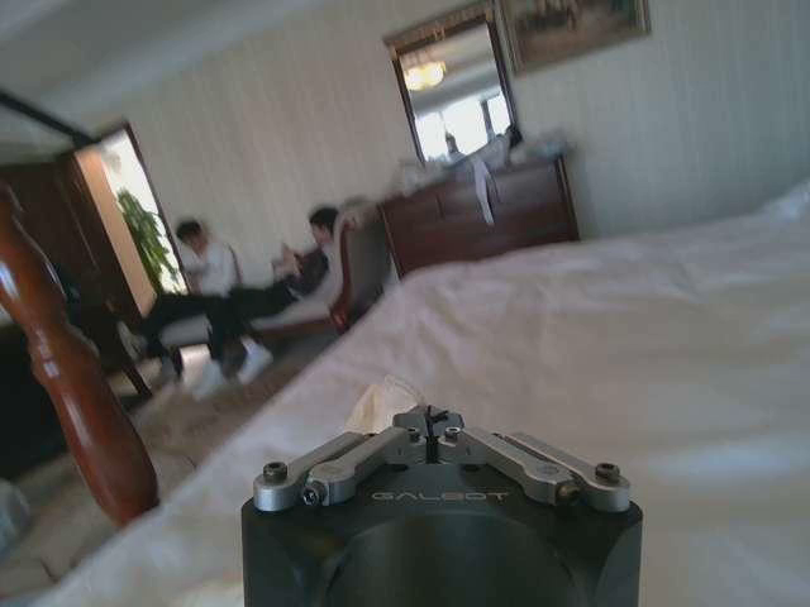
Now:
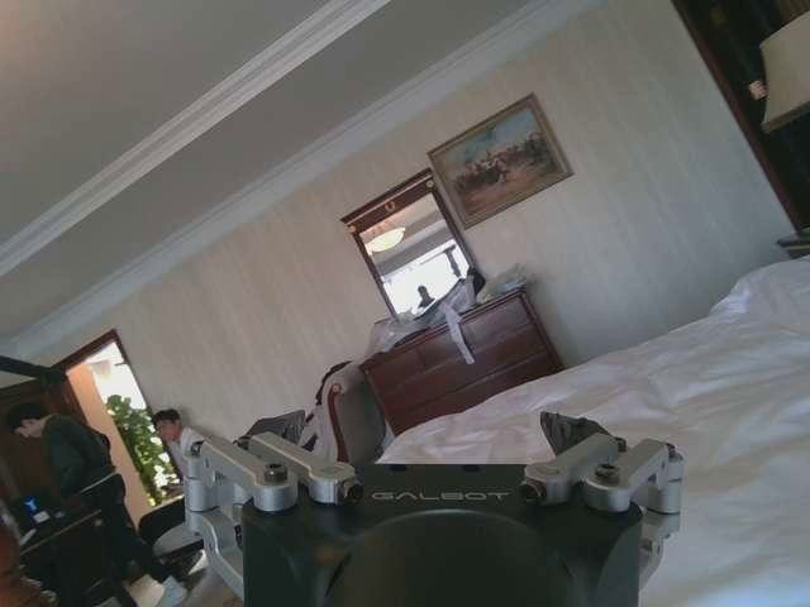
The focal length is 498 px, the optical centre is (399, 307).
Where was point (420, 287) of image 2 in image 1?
[449, 137]
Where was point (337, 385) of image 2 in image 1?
[352, 221]
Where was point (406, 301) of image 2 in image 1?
[435, 147]
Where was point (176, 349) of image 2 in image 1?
[191, 154]
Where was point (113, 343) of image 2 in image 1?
[125, 136]
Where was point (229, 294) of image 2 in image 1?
[251, 104]
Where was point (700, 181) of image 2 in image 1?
[791, 67]
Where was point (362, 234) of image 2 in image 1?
[403, 61]
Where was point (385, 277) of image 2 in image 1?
[418, 115]
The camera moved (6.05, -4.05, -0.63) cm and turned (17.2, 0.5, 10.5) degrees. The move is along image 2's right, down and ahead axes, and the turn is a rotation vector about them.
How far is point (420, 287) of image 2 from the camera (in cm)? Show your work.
In image 1: (449, 137)
Lens distortion: small
Without the rotation = (449, 137) rotated by (-17.2, -0.5, -10.5) degrees = (425, 287)
Disparity in x = 425 - 420 = 5 px, too small to triangulate
Depth by eye ≈ 352.6 cm
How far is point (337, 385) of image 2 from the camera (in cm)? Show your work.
In image 1: (352, 221)
Lens distortion: small
Without the rotation = (352, 221) rotated by (-17.2, -0.5, -10.5) degrees = (347, 381)
Disparity in x = 347 - 337 = 10 px
Pixels from centre = 347 - 399 = -52 px
Depth = (focal length × move right - pixels from centre × move ahead) / disparity = (498 × 6.05 - (-52) × (-0.63)) / 10 = (3012.9 - 32.76) / 10 = 2980.14 / 10 = 298.0 cm
